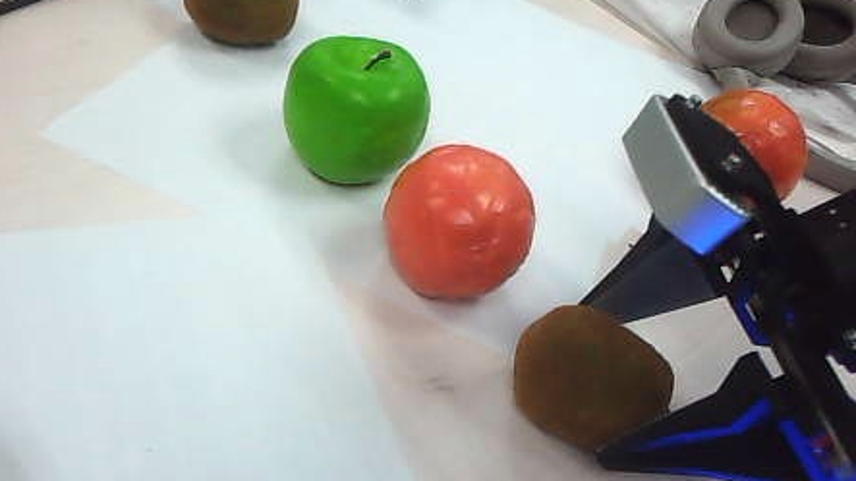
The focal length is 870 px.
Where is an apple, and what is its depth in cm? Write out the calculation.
Position in the image: (356, 107)
Endpoints: (357, 37), (357, 182)
Size in the image = 182 − 37 = 145 px
Actual size ≈ 7.9 cm
Depth = focal length × actual size ÷ size in the image = 870 × 7.9 ÷ 145 = 47.4 cm
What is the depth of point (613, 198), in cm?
55.4
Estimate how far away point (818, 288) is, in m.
0.333
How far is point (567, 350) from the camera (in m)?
0.381
